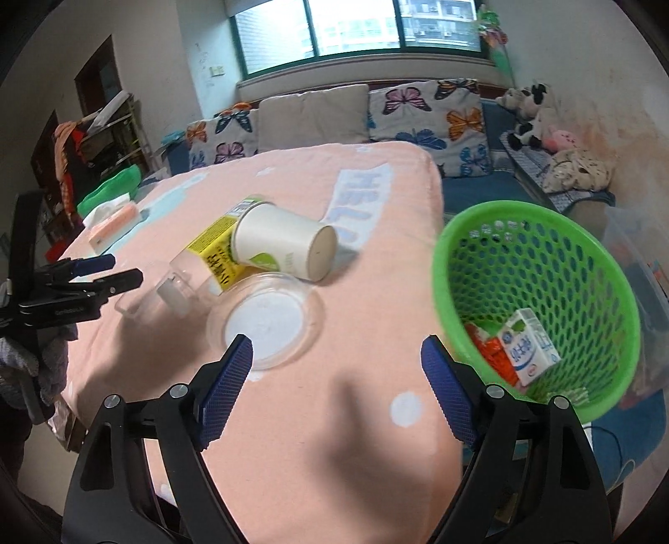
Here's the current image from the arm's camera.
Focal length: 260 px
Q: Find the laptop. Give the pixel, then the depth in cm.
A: No laptop visible
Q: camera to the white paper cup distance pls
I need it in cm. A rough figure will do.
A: About 22 centimeters
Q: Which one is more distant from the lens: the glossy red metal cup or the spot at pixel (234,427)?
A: No glossy red metal cup visible
